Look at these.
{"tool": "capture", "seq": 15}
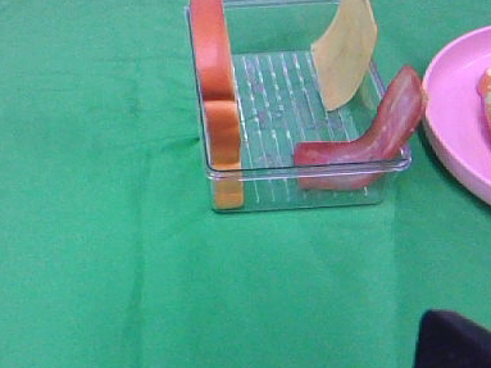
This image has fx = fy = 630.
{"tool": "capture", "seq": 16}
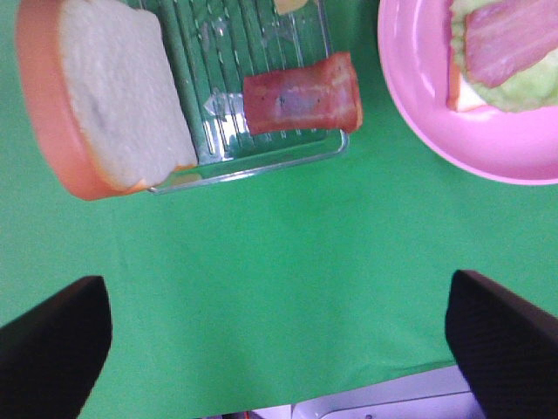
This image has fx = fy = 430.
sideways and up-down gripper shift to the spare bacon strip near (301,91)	1.9 cm right / 3.1 cm up
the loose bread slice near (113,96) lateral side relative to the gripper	left
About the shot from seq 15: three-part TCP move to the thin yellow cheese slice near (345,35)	14.8 cm right / 1.1 cm up / 40.1 cm forward
